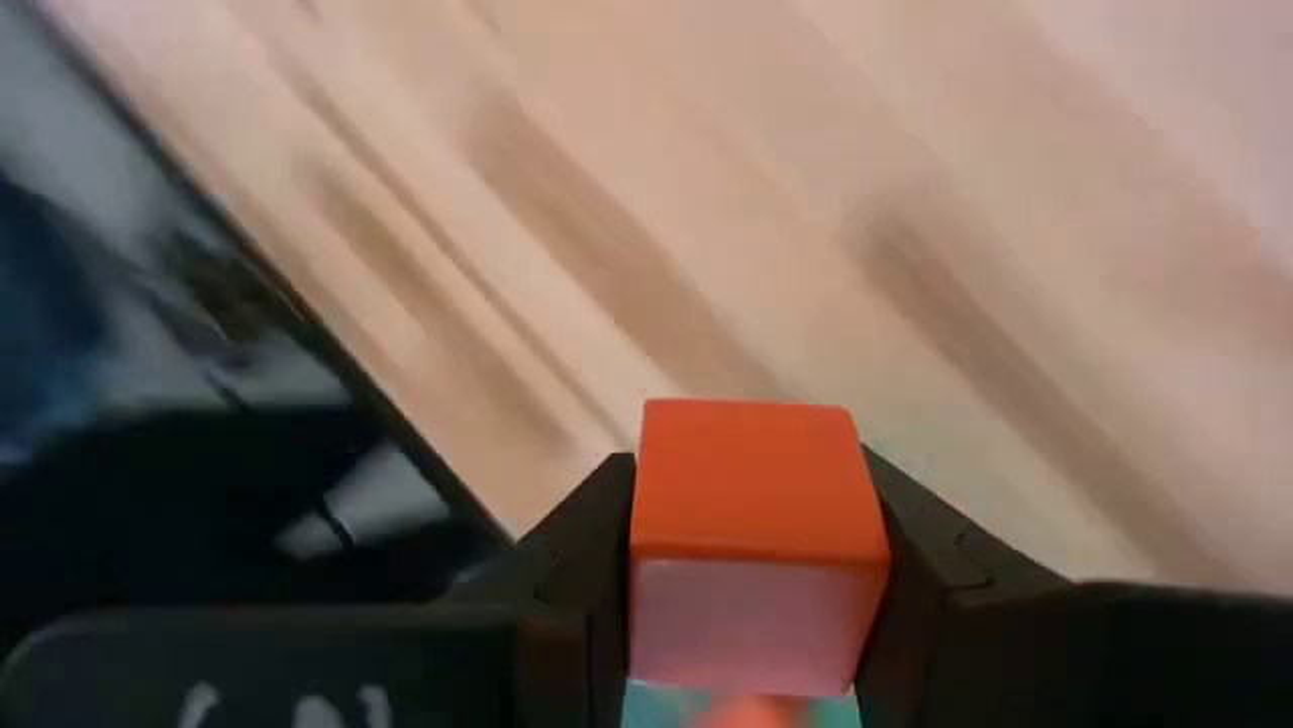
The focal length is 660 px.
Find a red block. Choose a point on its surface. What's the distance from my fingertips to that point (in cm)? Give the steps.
Where the fingertips would meet: pixel (719, 482), depth: about 10.9 cm
Red block: pixel (758, 506), depth: about 7.9 cm
Forward = object depth - fingertip depth = 7.9 - 10.9 = -3.0 cm
Right of the fingertips: about 0.2 cm
Down from the fingertips: about -0.2 cm
Total distance = sqrt(forward^2 + right^2 + down^2) = sqrt((-3.0)^2 + 0.2^2 + (-0.2)^2) = 3.0 cm
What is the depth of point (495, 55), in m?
0.28
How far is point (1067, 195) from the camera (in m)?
0.20
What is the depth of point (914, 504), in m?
0.08
